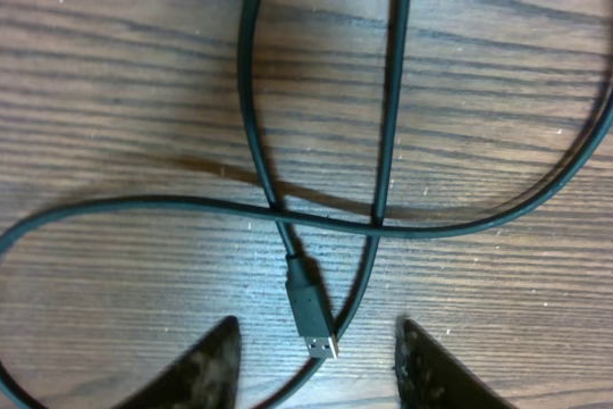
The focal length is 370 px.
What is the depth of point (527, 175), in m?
0.13
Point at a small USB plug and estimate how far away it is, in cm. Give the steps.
Pixel: (305, 294)
Edges: (292, 313), (327, 303)
Apparent span = √((327 − 292)² + (313 − 303)²) = 36 px
Real span ≈ 1.4 cm
Depth = focal length × real span ÷ apparent span = 370 × 1.4 ÷ 36 = 14.4 cm
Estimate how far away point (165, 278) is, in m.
0.14
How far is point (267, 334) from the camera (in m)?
0.16
